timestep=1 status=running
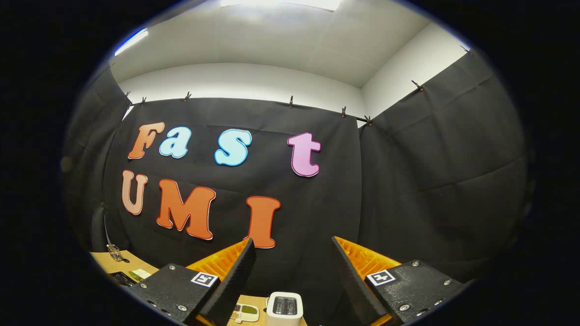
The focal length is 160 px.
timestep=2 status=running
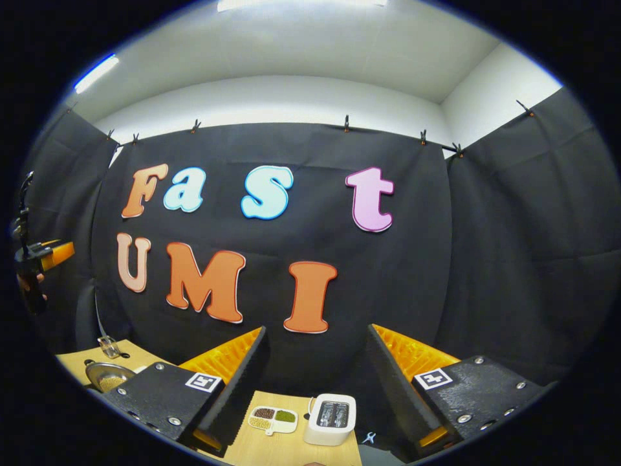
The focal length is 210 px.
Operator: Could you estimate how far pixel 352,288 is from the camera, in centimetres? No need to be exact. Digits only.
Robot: 69
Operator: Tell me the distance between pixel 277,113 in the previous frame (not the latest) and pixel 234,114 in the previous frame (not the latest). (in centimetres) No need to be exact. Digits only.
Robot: 22
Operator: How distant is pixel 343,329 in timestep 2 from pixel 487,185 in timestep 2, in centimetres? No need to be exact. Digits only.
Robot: 90
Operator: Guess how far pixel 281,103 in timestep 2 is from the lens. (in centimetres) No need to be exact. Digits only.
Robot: 138
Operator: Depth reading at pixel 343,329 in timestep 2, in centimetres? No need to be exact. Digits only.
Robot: 66
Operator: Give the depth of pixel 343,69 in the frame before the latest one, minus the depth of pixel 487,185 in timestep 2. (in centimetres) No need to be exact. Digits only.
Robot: 111
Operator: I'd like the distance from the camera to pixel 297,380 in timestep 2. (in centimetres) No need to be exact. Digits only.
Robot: 62
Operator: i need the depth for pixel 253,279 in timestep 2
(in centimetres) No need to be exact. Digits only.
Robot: 70
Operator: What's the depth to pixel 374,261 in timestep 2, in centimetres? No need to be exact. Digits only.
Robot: 71
